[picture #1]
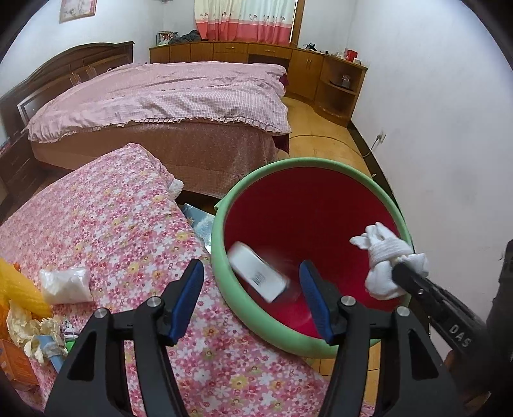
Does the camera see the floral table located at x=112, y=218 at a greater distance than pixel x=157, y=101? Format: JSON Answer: {"value": false}
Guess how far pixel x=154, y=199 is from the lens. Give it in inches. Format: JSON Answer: {"value_in": 8.6}
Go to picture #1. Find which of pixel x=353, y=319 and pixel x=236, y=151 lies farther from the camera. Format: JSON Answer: {"value": "pixel x=236, y=151"}
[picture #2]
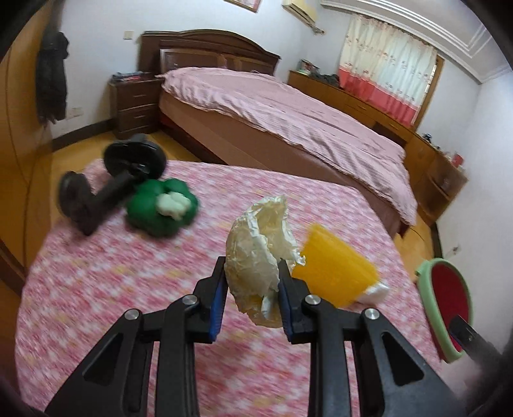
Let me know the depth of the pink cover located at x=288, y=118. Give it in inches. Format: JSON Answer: {"value_in": 37.6}
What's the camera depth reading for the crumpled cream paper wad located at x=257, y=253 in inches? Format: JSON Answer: {"value_in": 3.6}
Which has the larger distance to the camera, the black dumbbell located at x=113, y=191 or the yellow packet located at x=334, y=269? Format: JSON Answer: {"value": "black dumbbell"}
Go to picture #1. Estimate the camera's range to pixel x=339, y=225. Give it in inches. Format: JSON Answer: {"value_in": 11.9}
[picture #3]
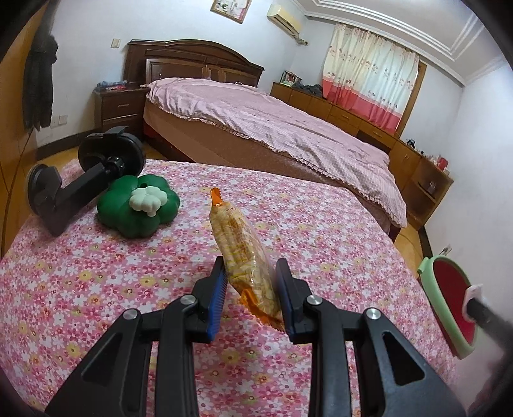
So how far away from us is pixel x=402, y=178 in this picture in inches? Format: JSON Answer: {"value_in": 86.5}
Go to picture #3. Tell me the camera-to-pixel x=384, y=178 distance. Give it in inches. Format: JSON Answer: {"value_in": 30.8}
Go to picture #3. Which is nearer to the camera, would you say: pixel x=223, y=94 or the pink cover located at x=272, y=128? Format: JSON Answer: {"value": "pink cover located at x=272, y=128"}
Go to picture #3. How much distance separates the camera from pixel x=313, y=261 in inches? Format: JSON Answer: {"value_in": 8.3}
